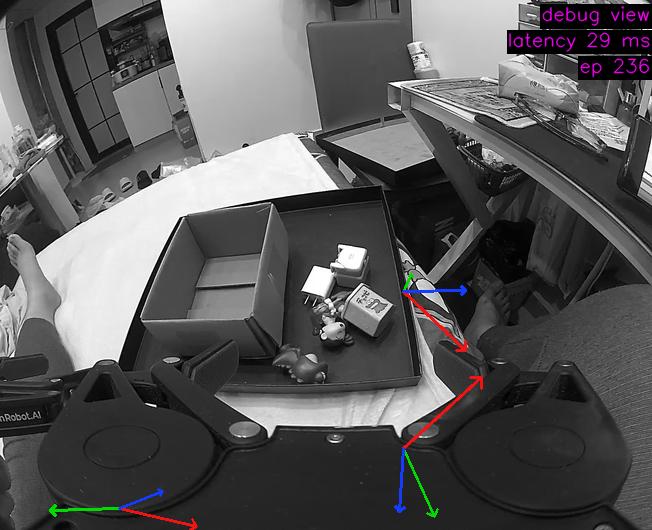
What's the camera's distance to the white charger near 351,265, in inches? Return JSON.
{"result_in": 15.5}
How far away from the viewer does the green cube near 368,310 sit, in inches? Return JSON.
{"result_in": 13.6}
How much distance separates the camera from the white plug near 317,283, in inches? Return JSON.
{"result_in": 16.2}
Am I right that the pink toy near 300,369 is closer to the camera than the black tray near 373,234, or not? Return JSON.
{"result": true}
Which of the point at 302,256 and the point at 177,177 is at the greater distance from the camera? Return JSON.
{"result": "point at 177,177"}
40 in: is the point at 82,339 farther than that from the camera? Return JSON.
{"result": false}
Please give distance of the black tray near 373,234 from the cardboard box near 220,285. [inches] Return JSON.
{"result_in": 10.0}
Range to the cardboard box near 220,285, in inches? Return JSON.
{"result_in": 17.2}
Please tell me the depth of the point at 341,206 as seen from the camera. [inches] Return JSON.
{"result_in": 21.2}
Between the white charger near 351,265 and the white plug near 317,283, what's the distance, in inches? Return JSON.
{"result_in": 2.1}
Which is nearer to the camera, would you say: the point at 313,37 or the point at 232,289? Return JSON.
{"result": "point at 232,289"}
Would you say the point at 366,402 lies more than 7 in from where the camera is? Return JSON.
{"result": true}
